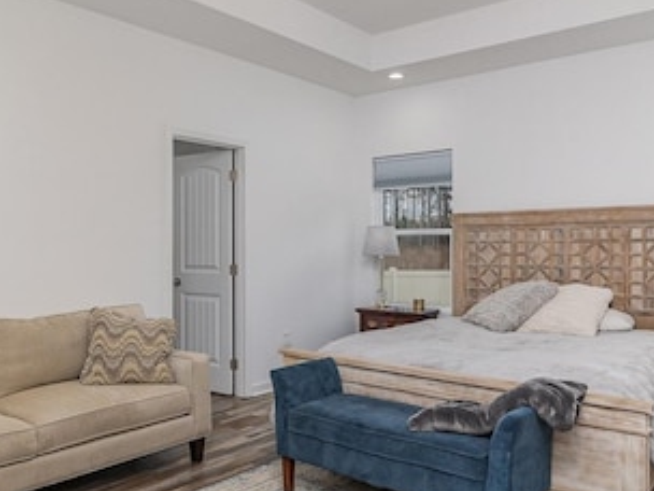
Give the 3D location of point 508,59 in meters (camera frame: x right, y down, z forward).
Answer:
(1.49, -1.53, 4.95)

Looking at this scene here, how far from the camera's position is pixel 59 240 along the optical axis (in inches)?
153

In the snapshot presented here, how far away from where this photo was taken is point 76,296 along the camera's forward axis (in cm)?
398

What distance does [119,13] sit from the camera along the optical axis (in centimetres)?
409

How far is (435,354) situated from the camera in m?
3.37

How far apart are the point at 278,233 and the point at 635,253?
113 inches

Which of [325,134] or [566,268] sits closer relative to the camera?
[566,268]

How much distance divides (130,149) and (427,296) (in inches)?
119

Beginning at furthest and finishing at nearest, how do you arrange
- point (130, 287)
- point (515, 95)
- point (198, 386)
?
point (515, 95), point (130, 287), point (198, 386)

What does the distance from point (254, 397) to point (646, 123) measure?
376 centimetres

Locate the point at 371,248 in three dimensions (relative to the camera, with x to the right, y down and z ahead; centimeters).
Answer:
(42, 3, 572)

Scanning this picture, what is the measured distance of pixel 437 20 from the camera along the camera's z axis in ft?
16.2

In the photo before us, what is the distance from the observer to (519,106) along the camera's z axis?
5123 mm

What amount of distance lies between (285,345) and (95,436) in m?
2.53

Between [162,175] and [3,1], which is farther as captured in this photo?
[162,175]

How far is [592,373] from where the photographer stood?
280 centimetres

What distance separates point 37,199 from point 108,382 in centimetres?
124

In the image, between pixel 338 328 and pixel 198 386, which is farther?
pixel 338 328

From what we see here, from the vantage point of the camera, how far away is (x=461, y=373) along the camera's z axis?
3026 millimetres

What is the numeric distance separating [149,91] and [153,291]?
56.9 inches

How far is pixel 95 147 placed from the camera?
161 inches

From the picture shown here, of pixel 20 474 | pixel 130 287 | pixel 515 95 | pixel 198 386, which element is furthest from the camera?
pixel 515 95

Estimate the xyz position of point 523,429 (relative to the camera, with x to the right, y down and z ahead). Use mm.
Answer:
(775, 723, 2386)
